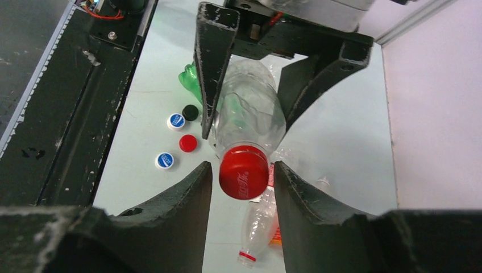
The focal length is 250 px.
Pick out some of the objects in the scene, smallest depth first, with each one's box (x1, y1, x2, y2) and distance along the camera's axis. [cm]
red bottle cap: [219, 145, 269, 200]; 13.6 cm
blue and white bottle cap: [155, 152, 174, 169]; 41.6 cm
blue and white bottle cap: [167, 113, 185, 131]; 44.2 cm
red bottle cap: [179, 134, 197, 152]; 44.6 cm

